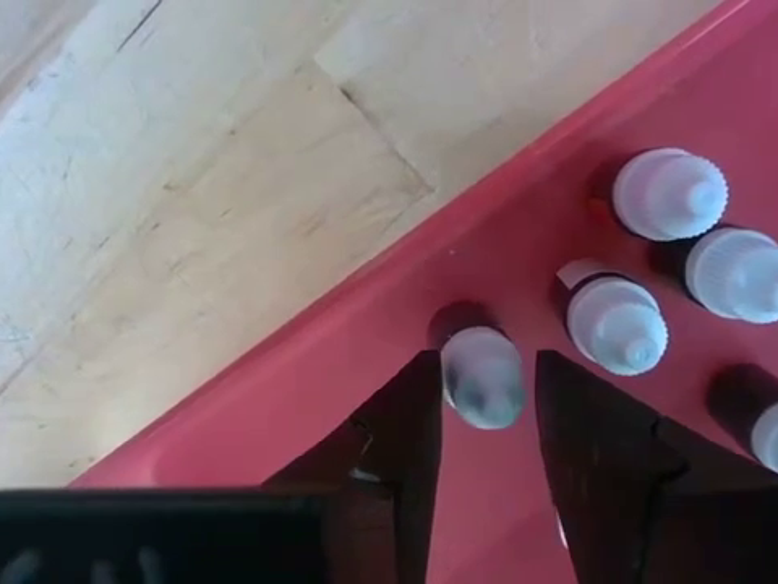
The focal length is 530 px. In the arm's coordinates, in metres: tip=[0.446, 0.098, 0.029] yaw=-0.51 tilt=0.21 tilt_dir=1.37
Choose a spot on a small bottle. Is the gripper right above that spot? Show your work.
Small bottle: pixel (615, 318)
Where the gripper would land: (498, 379)
Error right in the picture ≈ 0.020 m
Error up in the picture ≈ 0.015 m
Picture right, in the arm's axes = (cos(yaw), sin(yaw)) = (cos(-0.51), sin(-0.51)) = (0.873, -0.488)
Picture up, in the arm's axes = (-sin(yaw), cos(yaw)) = (0.488, 0.873)
Move = error right * picture right + error up * picture up = 0.020 * (0.873, -0.488) + 0.015 * (0.488, 0.873) = (0.025, 0.003) m
Target = tip + move = (0.446, 0.098) + (0.025, 0.003) = (0.471, 0.101) m
Distance to move = sqrt(0.025^2 + 0.003^2) = 0.025 m
Lined up (within 0.02 m)? 0.025 >= 0.02, so no
